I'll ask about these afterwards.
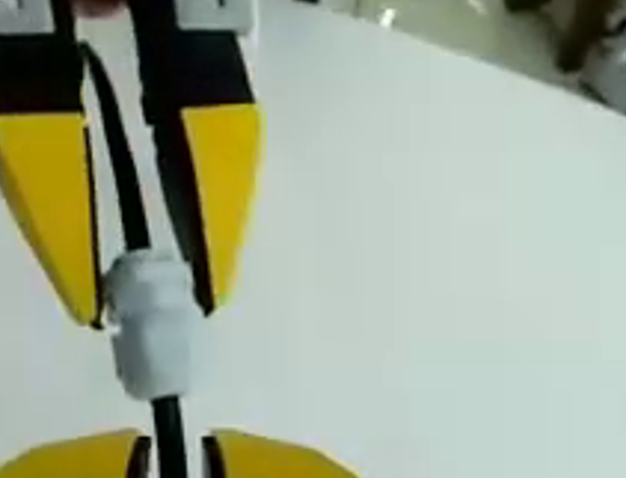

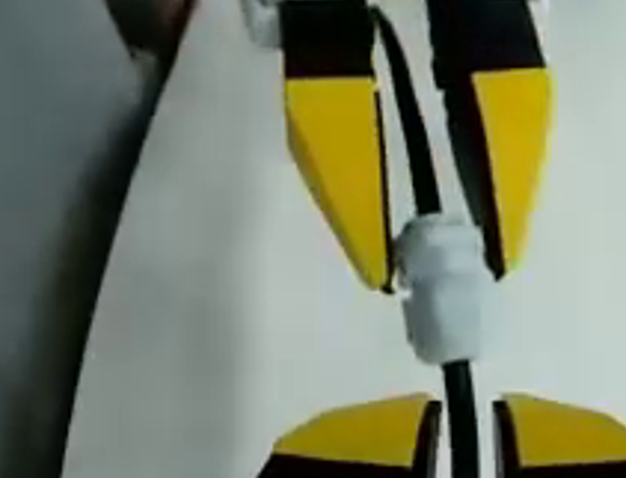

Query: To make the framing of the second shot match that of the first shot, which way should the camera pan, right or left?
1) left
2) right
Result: 2)
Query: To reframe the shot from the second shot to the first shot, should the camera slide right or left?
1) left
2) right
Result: 2)
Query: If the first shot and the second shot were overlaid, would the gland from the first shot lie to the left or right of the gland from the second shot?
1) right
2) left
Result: 2)
